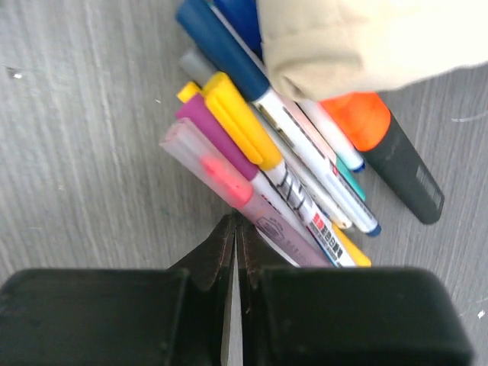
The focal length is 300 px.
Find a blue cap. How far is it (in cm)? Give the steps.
Pixel: (195, 15)
Opposite edges: (210, 59), (234, 39)
Size in the image = sqrt((234 - 210)**2 + (59 - 39)**2) = 31 px
Physical size ~ 1.1 cm
Depth = focal length * physical size / size in the image = 300 * 1.1 / 31 = 10.6 cm
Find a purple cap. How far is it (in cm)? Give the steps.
Pixel: (194, 110)
Opposite edges: (185, 103), (256, 173)
Size in the image = sqrt((256 - 185)**2 + (173 - 103)**2) = 100 px
Physical size ~ 3.8 cm
Depth = focal length * physical size / size in the image = 300 * 3.8 / 100 = 11.4 cm
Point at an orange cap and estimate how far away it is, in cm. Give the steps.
Pixel: (361, 114)
Opposite edges: (341, 129), (380, 98)
Size in the image = sqrt((380 - 341)**2 + (129 - 98)**2) = 50 px
Physical size ~ 2.2 cm
Depth = focal length * physical size / size in the image = 300 * 2.2 / 50 = 13.2 cm
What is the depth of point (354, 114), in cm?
13.0
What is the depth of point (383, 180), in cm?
17.0
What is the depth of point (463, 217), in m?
0.20
